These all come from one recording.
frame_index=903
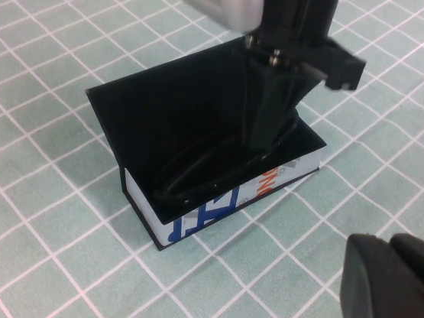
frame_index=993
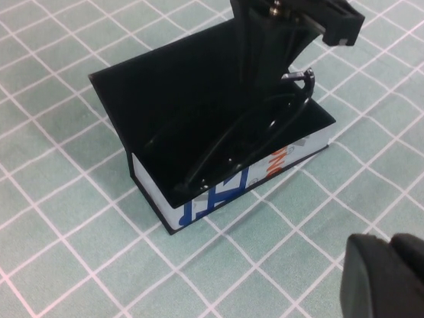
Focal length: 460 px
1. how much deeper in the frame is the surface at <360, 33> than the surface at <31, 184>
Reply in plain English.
by 13.8 centimetres
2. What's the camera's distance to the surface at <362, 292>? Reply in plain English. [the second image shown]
Looks like 8.3 centimetres.
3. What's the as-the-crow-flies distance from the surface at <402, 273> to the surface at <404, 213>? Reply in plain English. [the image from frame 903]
I'd say 34.3 centimetres.
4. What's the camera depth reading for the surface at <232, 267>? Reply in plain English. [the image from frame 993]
Somewhere near 34.7 centimetres.
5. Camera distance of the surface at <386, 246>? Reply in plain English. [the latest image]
It's about 10.3 centimetres away.
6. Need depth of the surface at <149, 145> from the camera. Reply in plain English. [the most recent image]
The depth is 34.3 centimetres.
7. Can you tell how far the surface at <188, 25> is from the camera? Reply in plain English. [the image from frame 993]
That's 51.5 centimetres.
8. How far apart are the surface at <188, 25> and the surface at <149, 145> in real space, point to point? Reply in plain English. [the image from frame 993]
I'd say 22.0 centimetres.
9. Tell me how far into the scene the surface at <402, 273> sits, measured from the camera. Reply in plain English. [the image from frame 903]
It's about 8.9 centimetres away.
